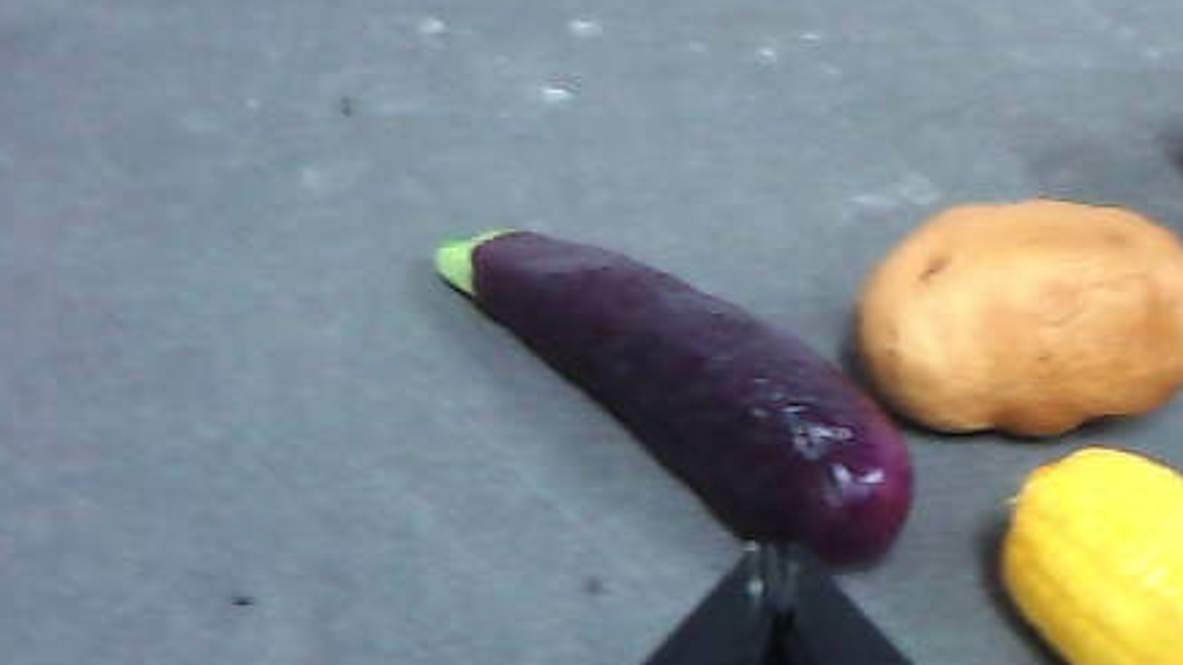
> Would a robot be mistaken if it reported that the dark purple glossy eggplant appears left of the brown-orange potato in the camera image? Return JSON.
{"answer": "no"}
> If x were measured leftward from the right edge, which of the brown-orange potato and the image centre would have the higher x, the centre or the object? Return JSON.
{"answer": "the centre"}
